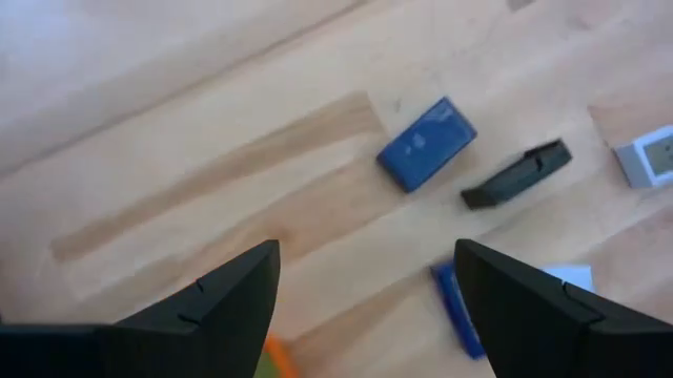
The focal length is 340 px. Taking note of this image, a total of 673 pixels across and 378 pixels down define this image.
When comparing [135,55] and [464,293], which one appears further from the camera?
[135,55]

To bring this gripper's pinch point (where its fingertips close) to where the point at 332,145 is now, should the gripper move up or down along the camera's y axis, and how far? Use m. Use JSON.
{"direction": "up", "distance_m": 0.050}

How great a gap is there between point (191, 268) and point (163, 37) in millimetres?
157

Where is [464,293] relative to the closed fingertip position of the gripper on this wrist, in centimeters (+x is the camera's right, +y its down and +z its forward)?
(2.7, 1.1, -0.9)

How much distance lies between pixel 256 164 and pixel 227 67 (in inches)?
2.73

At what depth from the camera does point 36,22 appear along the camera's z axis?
0.226m

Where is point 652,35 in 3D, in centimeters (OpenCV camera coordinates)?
(23.1, -11.6, 24.9)

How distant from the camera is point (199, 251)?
0.218 metres

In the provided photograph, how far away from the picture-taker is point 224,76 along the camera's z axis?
0.750 ft

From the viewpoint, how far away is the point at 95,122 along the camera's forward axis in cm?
22.2

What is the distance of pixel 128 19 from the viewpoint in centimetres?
22.9

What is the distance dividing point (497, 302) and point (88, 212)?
241 millimetres

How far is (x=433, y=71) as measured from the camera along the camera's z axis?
9.26 inches

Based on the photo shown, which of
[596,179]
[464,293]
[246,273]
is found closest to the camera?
[246,273]

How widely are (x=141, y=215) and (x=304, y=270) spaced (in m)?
0.111

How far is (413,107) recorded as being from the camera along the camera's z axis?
0.763 feet

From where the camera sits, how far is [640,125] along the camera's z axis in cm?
24.2

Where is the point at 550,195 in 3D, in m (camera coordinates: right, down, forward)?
(0.145, 0.003, 0.232)

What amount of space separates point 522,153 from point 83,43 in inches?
12.08

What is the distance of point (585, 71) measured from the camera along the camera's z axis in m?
0.243

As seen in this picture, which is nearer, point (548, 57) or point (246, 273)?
point (246, 273)

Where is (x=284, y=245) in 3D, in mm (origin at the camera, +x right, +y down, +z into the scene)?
(-36, 34, 221)

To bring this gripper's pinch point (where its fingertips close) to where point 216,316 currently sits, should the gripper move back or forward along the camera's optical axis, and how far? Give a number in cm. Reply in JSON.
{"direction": "back", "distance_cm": 4.7}

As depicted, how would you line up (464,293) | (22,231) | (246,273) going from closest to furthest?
(246,273), (464,293), (22,231)

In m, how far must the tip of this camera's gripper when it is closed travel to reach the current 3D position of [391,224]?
0.119

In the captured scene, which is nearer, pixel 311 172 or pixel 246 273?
pixel 246 273

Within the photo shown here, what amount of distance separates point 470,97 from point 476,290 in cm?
17.8
